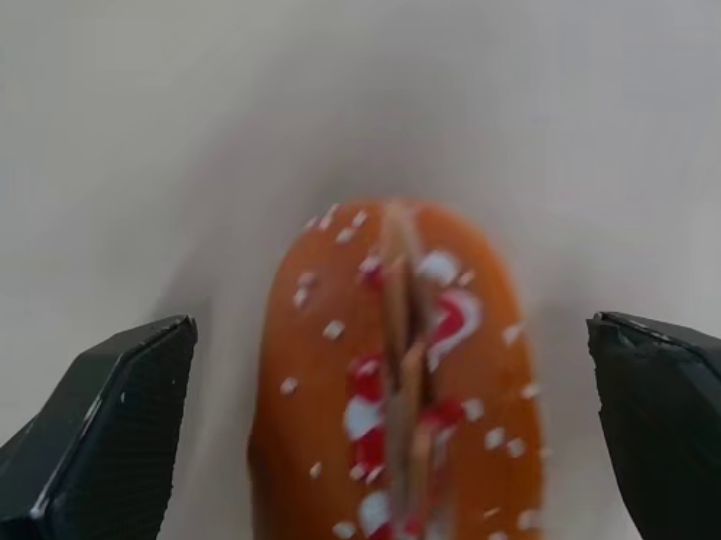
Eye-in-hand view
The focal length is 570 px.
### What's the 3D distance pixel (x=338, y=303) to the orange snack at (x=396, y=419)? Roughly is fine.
around 2 cm

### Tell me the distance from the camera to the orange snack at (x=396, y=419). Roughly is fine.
around 8 cm

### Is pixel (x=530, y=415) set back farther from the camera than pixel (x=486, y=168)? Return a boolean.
false

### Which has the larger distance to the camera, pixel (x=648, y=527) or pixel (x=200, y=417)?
pixel (x=200, y=417)

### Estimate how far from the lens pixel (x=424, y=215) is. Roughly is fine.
around 10 cm

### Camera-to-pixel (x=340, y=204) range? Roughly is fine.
around 13 cm

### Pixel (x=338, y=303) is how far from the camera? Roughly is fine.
around 9 cm

